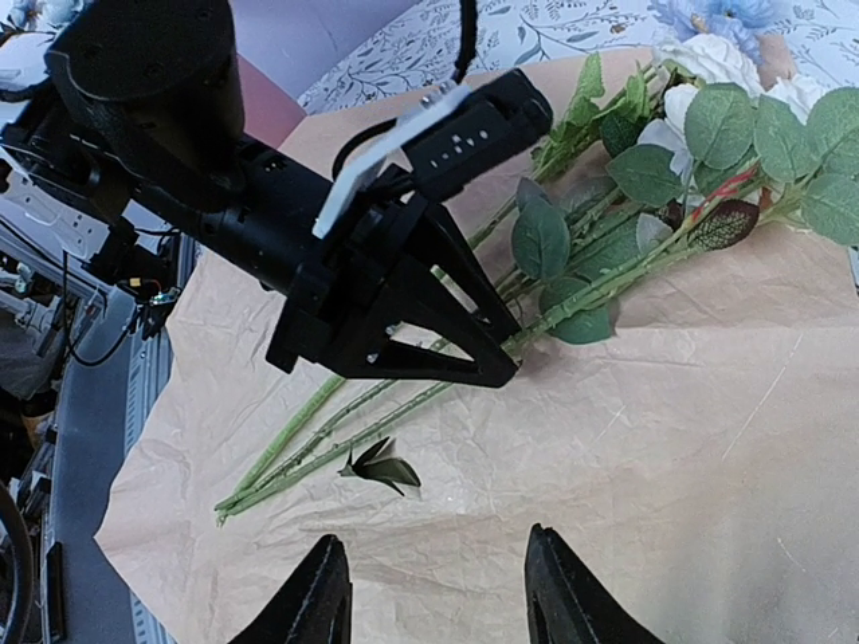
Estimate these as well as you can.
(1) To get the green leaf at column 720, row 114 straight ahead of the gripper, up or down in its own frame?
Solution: up
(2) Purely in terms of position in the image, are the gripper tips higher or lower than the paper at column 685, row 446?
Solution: lower
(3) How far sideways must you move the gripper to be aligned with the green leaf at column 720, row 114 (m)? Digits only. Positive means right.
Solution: 0.136
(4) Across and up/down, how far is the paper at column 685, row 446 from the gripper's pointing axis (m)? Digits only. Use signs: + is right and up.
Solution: (0.106, -0.033)
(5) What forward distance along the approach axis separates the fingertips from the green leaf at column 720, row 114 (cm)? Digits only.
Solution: 13.4
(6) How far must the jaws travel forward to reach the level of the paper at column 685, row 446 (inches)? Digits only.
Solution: 2.7
